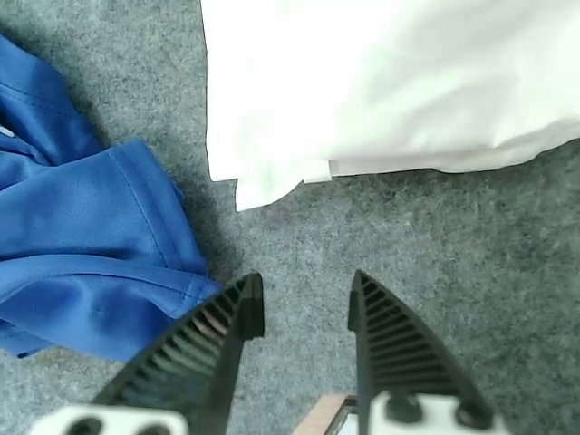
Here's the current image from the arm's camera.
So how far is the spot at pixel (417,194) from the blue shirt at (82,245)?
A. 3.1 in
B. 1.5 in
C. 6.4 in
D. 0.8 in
C
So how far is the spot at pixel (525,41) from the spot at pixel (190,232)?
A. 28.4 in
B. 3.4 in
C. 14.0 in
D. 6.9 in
D
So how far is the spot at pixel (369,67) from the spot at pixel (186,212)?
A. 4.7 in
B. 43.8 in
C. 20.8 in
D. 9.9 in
A
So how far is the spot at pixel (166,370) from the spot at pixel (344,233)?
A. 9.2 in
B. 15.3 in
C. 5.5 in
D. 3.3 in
C
